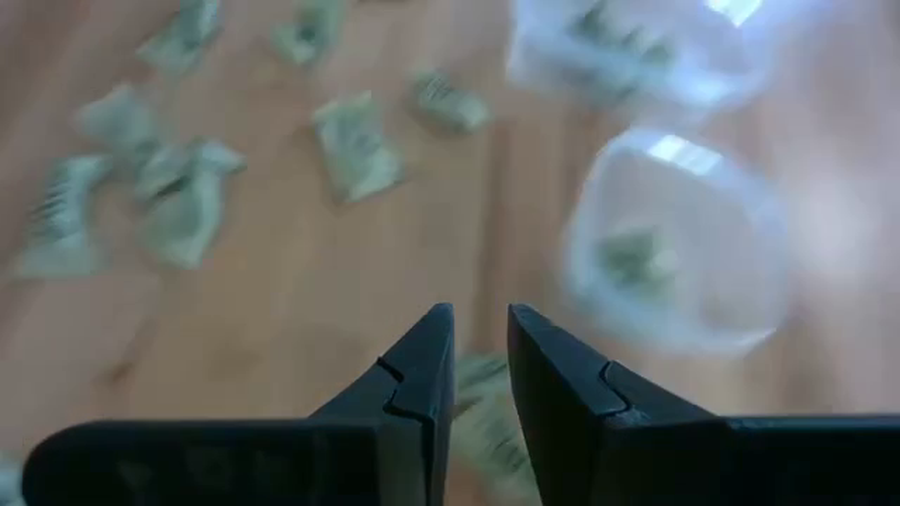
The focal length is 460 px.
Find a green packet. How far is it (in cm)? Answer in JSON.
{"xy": [363, 163], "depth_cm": 22.6}
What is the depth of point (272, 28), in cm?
25.4
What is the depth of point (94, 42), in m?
0.231
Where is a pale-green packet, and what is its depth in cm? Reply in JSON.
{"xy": [173, 49], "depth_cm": 23.3}
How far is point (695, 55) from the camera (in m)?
0.300
